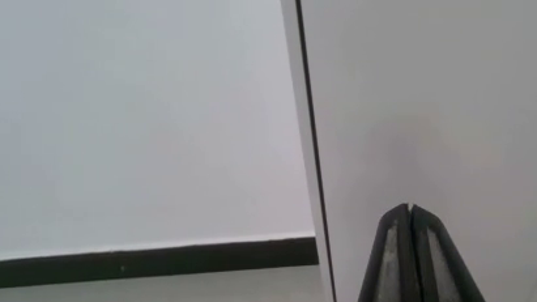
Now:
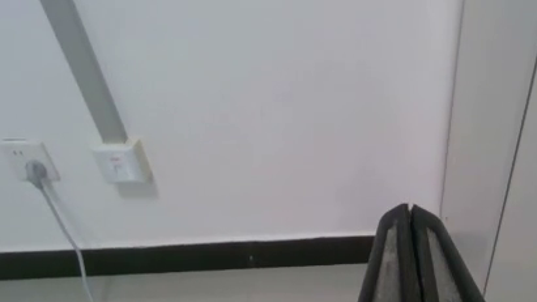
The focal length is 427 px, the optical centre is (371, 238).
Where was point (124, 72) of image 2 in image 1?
out of view
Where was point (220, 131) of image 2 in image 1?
[34, 132]
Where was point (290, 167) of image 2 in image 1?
[133, 171]
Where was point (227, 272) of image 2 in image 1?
[94, 284]
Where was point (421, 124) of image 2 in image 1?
[277, 118]
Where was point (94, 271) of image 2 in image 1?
out of view
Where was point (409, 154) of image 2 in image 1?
[271, 152]
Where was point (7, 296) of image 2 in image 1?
out of view
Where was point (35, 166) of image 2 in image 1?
out of view
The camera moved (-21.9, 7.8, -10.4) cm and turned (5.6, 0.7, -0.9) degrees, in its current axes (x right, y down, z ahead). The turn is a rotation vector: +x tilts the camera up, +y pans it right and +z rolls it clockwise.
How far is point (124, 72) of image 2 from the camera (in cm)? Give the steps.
Same point in image 1: out of view, so can't triangulate
Depth by eye ≈ 62.3 cm
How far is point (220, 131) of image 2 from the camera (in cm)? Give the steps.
Same point in image 1: (34, 132)
Lens distortion: small
Without the rotation = (34, 132) rotated by (-5.6, -0.7, 0.9) degrees = (34, 169)
Shift in x = 34 − 220 = -186 px
Pixels from centre = 34 − 371 = -337 px
Depth = (focal length × move right − pixels from centre × move ahead) / shift = (427 × (-21.9) − (-337) × (-10.4)) / (-186) = (-9351.3 − 3504.8) / (-186) = -12856.1 / (-186) = 69.1 cm
